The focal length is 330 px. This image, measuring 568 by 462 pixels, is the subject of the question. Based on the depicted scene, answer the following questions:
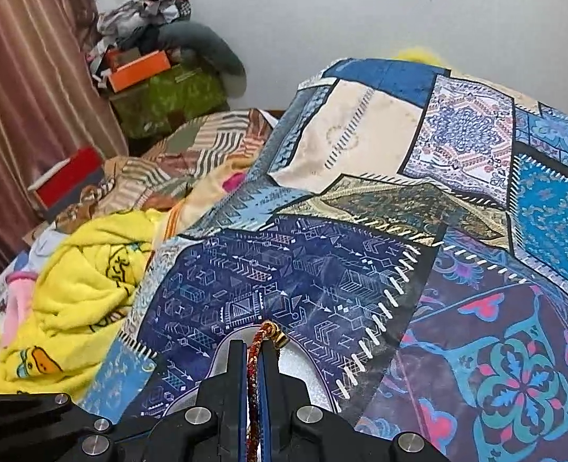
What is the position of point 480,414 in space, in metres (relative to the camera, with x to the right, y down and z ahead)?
(0.120, 0.101, 0.143)

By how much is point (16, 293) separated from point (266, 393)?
67.8 cm

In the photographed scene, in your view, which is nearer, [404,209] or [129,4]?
[404,209]

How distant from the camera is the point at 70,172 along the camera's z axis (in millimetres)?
954

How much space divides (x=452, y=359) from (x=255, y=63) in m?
1.606

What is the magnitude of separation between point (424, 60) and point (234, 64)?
887mm

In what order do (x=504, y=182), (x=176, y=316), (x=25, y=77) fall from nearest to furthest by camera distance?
(x=176, y=316) < (x=504, y=182) < (x=25, y=77)

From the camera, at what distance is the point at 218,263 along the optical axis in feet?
0.883

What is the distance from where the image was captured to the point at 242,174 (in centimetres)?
58.4

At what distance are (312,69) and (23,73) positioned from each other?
1.455 m

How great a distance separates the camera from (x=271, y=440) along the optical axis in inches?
2.63

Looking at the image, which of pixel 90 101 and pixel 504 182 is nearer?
pixel 504 182

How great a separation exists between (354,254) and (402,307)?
0.180ft

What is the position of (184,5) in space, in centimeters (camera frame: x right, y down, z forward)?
(-45.6, -117.6, 132.1)

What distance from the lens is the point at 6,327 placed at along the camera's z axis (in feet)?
1.647

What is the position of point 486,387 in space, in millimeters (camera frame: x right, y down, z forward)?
(125, 87, 151)

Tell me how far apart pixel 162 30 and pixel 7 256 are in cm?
137.5

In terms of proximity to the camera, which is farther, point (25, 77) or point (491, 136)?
point (25, 77)

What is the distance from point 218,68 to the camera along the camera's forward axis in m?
1.477

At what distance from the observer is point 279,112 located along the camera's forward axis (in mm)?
907

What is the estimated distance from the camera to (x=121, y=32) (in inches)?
48.23

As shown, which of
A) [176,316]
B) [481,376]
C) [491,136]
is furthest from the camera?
[491,136]

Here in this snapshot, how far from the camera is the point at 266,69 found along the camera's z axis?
1.467 meters
